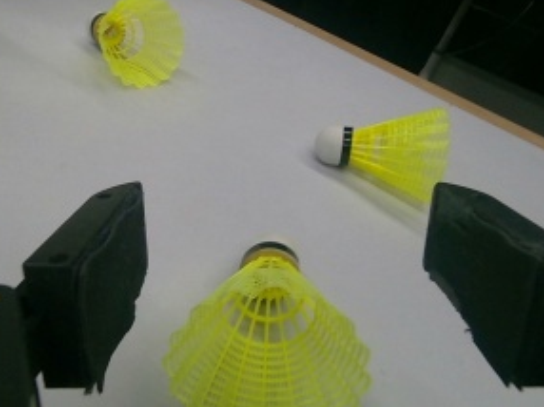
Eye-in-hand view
How wide is the yellow shuttlecock near (136, 33), so I know how far to open the claw?

That'd be about 6.1 centimeters.

